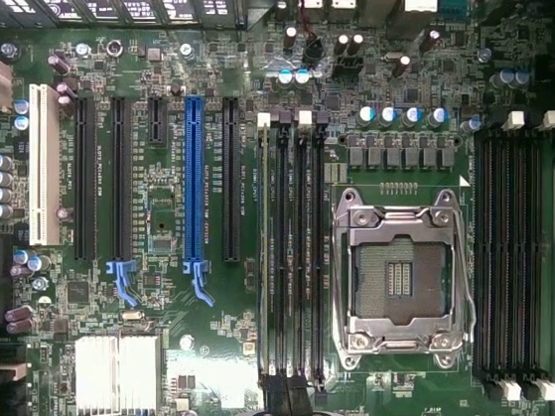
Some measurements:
Input: What distance separates the motherboard seen at (247, 328) from the camera?
Output: Close to 0.224 m.
Input: Compared to 0.02 m, is the silver heatsink seen at (117, 371) wider? Yes or no?
Output: Yes.
Input: how far away is the silver heatsink seen at (117, 371) from the camera in this shot
Output: 0.214 m, roughly.
